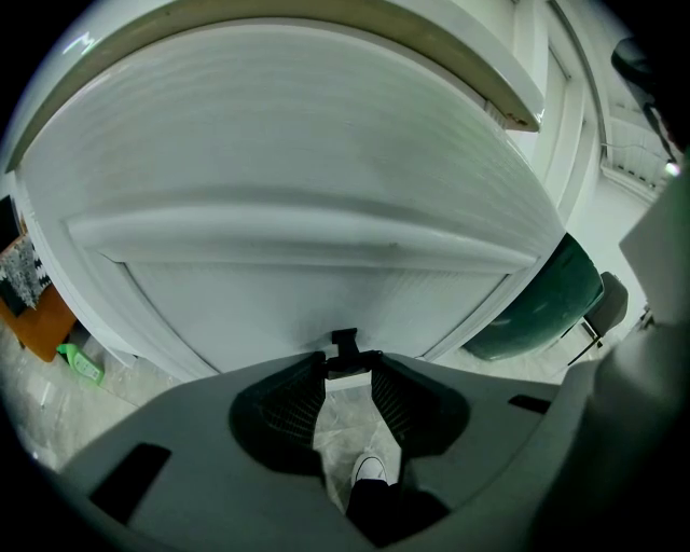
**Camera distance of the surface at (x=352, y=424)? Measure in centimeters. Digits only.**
41.4

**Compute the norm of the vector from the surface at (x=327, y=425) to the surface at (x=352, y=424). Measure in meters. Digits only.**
0.080

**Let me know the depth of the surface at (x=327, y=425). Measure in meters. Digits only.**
0.402

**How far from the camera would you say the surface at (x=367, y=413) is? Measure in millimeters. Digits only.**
444

